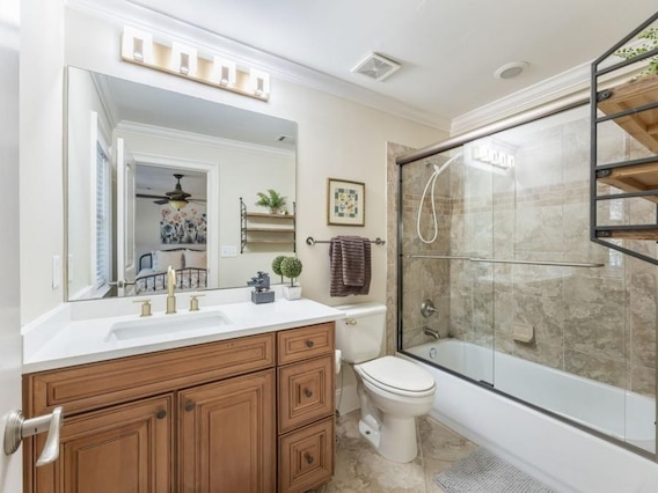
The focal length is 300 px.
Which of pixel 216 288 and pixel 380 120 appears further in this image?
pixel 380 120

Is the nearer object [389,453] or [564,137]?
[389,453]

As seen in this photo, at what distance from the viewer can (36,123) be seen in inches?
43.4

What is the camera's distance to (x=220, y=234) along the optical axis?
5.69 feet

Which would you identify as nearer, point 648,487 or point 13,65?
point 13,65

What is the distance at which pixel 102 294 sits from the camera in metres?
1.45

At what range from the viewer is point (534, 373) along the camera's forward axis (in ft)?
6.90

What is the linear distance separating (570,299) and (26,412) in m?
2.81

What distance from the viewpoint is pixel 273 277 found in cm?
188

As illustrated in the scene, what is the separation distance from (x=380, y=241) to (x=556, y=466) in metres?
1.60

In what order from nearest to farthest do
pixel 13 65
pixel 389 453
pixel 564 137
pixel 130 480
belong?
pixel 13 65 < pixel 130 480 < pixel 389 453 < pixel 564 137

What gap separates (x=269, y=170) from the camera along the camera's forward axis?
6.15 ft

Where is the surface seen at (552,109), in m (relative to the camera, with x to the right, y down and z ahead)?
(1.17, -0.72, 1.51)

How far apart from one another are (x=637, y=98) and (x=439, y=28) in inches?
48.0

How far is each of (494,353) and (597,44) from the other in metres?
2.08

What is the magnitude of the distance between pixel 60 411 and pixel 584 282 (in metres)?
2.62

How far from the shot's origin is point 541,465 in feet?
4.91

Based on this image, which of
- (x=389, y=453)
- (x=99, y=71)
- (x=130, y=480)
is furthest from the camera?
(x=389, y=453)

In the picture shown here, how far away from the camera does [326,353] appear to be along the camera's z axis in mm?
1454

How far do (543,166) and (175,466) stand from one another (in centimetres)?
278

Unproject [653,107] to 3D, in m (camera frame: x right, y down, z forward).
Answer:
(0.70, -0.30, 0.62)

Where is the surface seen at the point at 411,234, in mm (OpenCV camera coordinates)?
(706, -103, 2482)

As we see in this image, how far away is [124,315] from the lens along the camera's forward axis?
4.83ft
